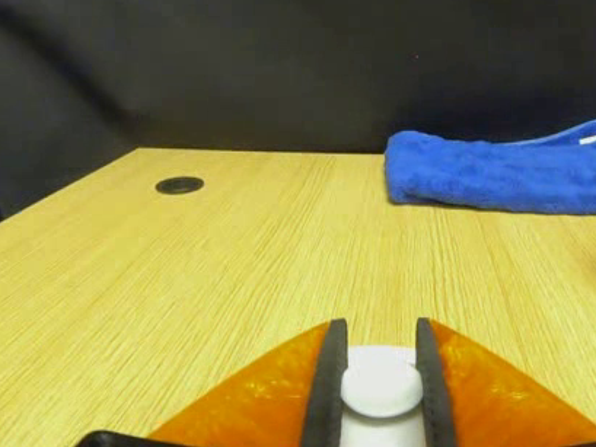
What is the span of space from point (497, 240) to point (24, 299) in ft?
1.247

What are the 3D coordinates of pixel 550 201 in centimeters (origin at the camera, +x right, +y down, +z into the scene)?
(23.8, -1.6, 39.8)

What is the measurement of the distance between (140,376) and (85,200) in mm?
325

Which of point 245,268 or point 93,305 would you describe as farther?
point 245,268

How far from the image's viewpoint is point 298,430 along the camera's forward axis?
98 mm

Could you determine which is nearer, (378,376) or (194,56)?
(378,376)

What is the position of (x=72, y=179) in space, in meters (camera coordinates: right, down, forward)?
(-0.353, -0.061, 0.666)

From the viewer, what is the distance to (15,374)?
0.738 feet

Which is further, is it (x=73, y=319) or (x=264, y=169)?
(x=264, y=169)

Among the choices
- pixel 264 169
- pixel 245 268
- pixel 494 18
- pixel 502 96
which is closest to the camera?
pixel 245 268

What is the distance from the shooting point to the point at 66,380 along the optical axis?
0.230 m

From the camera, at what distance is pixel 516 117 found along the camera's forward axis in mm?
511

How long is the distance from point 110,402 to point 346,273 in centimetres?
20.0

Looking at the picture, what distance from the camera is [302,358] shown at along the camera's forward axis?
13.2 cm

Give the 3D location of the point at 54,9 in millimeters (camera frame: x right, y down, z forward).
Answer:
(-351, -307, 517)

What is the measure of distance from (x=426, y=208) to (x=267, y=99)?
0.266 meters

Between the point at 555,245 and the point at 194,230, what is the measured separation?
31.8 cm

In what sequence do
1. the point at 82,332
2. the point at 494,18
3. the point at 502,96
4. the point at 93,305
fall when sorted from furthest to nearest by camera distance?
the point at 502,96 > the point at 494,18 > the point at 93,305 > the point at 82,332

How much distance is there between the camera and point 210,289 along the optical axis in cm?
33.4

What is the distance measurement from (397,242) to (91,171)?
494 millimetres

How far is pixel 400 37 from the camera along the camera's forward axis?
0.485 m

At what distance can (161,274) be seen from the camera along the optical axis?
352 millimetres

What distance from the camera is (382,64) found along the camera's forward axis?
513 mm
